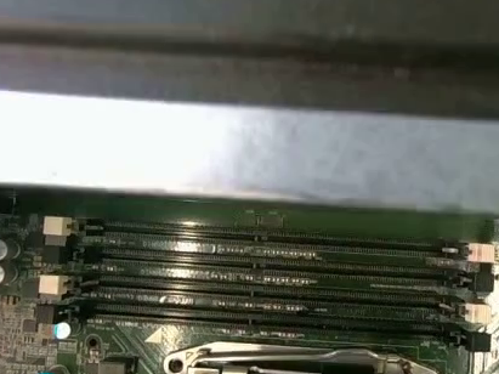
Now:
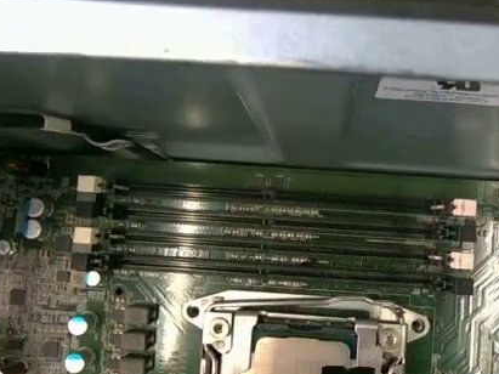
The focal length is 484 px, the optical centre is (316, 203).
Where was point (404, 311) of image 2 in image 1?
[413, 365]
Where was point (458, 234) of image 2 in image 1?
[473, 283]
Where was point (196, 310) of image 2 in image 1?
[179, 364]
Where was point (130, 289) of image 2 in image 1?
[105, 340]
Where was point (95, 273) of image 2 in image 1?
[65, 325]
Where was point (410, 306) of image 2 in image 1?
[419, 359]
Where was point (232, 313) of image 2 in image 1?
[219, 369]
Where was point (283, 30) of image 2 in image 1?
[246, 140]
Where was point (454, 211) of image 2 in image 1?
[469, 257]
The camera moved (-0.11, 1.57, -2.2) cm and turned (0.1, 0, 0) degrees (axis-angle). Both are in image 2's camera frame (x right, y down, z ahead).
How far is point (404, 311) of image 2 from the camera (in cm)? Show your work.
Match in image 1: (413, 365)
Lens distortion: small
Without the rotation = (413, 365) rotated by (-0.1, 0, 0) degrees = (413, 366)
Shift in y = 366 − 311 = 55 px
Pixels from centre = 366 − 203 = 163 px
Depth = (focal length × move down − pixels from centre × move ahead) / shift = (484 × 1.57 − 163 × (-2.2)) / 55 = (759.88 − (-358.6)) / 55 = 1118.48 / 55 = 20.3 cm
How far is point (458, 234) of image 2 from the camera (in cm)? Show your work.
Match in image 1: (473, 283)
Lens distortion: small
Without the rotation = (473, 283) rotated by (-0.1, 0, 0) degrees = (473, 284)
Shift in y = 284 − 234 = 50 px
Pixels from centre = 284 − 203 = 81 px
Depth = (focal length × move down − pixels from centre × move ahead) / shift = (484 × 1.57 − 81 × (-2.2)) / 50 = (759.88 − (-178.2)) / 50 = 938.08 / 50 = 18.8 cm
